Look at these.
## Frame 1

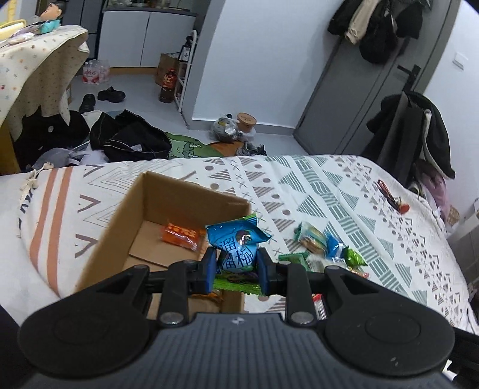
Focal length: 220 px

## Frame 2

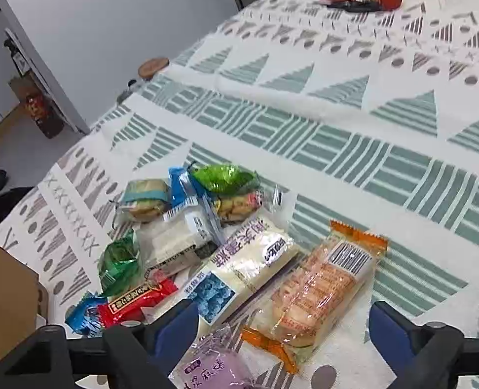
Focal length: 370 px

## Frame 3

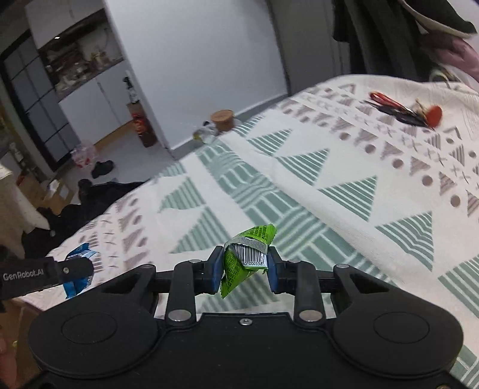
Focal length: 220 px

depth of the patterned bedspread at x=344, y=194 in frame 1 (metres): 0.55
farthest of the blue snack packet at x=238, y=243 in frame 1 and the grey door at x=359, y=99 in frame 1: grey door
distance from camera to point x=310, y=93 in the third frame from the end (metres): 1.57
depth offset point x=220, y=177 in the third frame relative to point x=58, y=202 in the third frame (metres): -0.91
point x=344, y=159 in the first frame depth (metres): 0.69
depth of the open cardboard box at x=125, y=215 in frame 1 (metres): 0.25
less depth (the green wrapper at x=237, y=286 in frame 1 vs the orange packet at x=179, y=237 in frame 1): green wrapper
